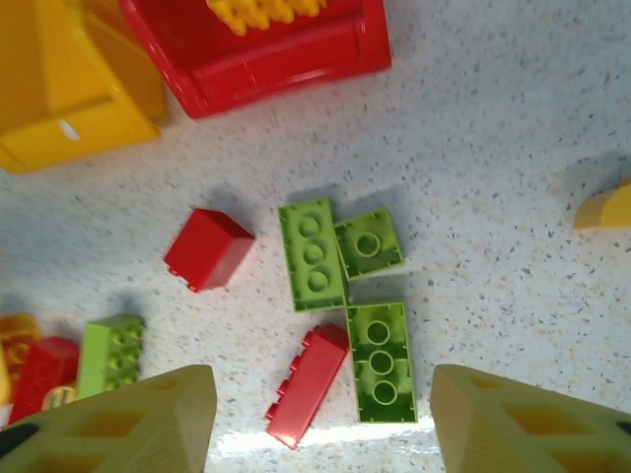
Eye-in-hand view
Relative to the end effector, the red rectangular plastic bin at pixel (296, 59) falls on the left.
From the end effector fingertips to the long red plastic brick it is 12 centimeters.
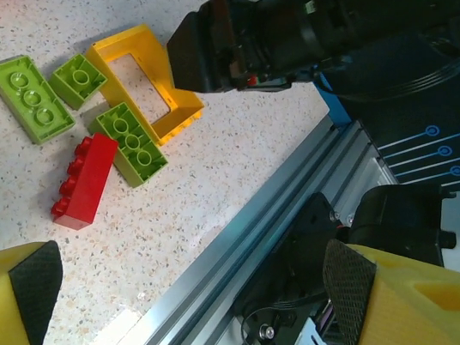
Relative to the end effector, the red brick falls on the left.
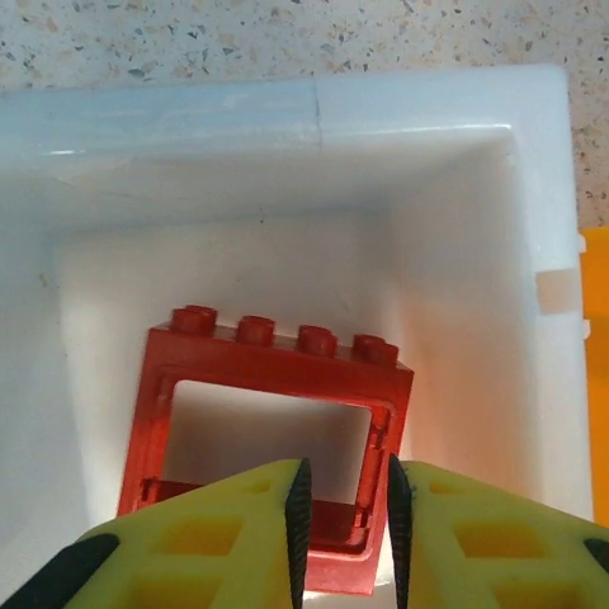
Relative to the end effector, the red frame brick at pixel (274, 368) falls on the left.
